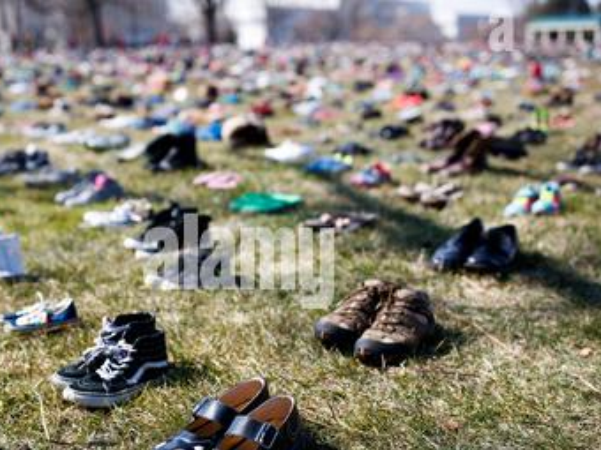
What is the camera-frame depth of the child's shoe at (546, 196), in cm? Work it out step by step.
Opposite edges: (546, 181), (546, 215)
Physical span across the view ≈ 28.3 cm
Apparent span = 215 - 181 = 34 px
Focal length ≈ 660 px
Depth = focal length × physical span / apparent span = 660 × 28.3 / 34 = 549.4 cm
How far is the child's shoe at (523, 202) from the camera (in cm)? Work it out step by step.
Opposite edges: (535, 183), (510, 217)
Physical span across the view ≈ 36.2 cm
Apparent span = √((535 - 510)² + (217 - 183)²) = 42 px
Depth = focal length × physical span / apparent span = 660 × 36.2 / 42 = 568.9 cm
